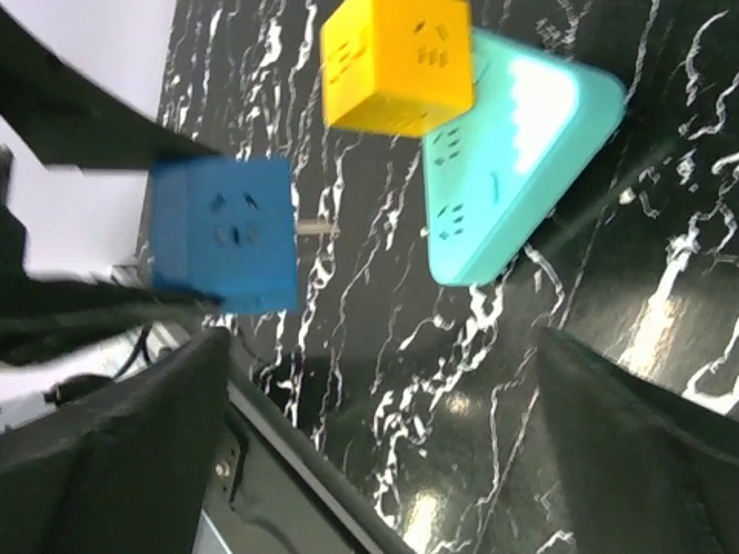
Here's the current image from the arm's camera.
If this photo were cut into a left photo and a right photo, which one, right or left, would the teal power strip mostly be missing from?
left

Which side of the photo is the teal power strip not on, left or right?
left

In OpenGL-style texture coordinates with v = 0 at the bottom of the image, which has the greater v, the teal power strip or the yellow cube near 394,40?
the yellow cube

